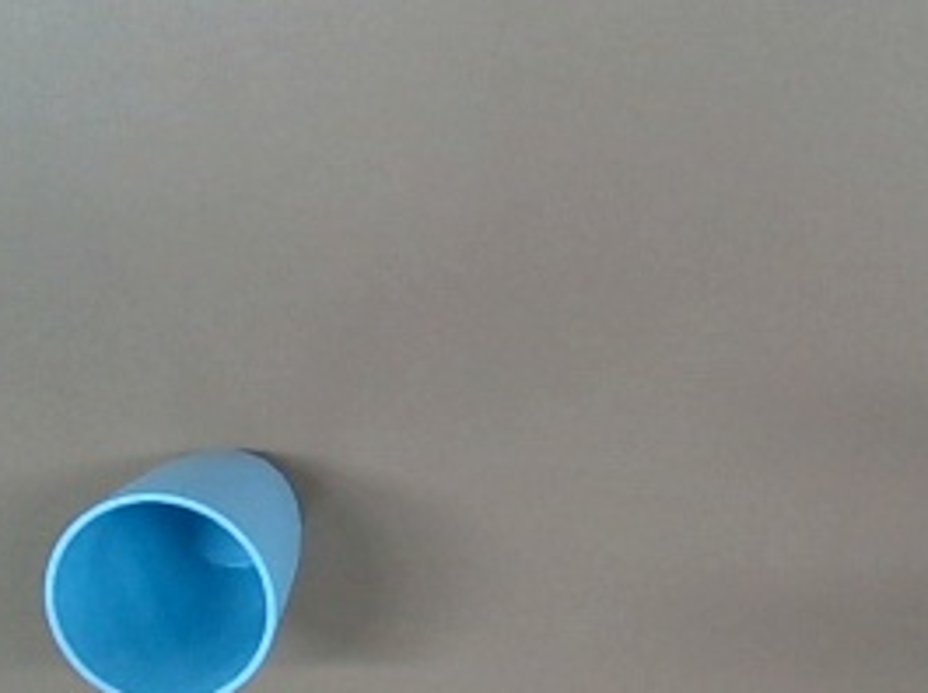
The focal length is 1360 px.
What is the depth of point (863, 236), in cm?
53.2
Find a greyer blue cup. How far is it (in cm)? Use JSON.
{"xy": [169, 582], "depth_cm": 53.7}
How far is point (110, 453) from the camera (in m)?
0.554
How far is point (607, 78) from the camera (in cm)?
51.6
